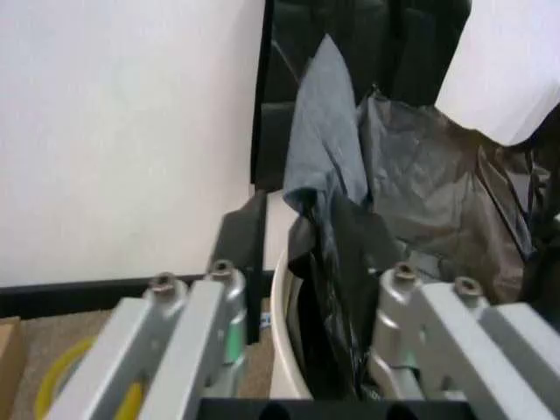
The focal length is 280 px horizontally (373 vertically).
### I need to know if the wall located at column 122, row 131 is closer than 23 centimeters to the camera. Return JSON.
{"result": false}

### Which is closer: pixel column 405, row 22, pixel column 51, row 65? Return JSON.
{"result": "pixel column 51, row 65"}

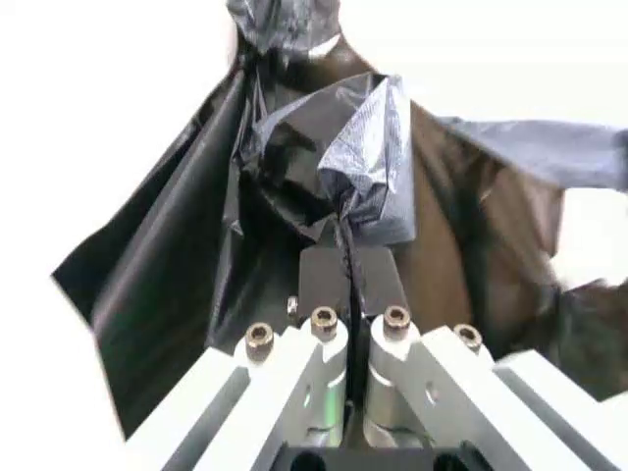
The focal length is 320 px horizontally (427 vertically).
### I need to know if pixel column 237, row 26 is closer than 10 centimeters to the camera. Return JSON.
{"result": false}

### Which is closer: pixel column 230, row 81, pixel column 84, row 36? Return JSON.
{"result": "pixel column 84, row 36"}

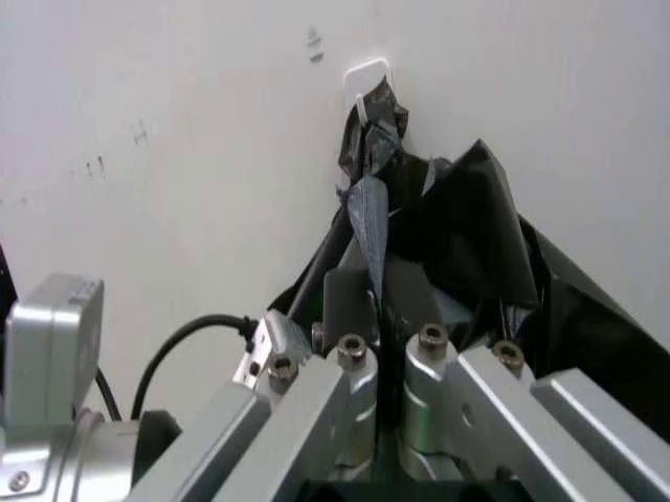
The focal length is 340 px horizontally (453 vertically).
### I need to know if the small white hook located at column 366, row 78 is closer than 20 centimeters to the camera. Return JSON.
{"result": false}

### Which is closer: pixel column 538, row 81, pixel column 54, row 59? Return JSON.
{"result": "pixel column 538, row 81"}

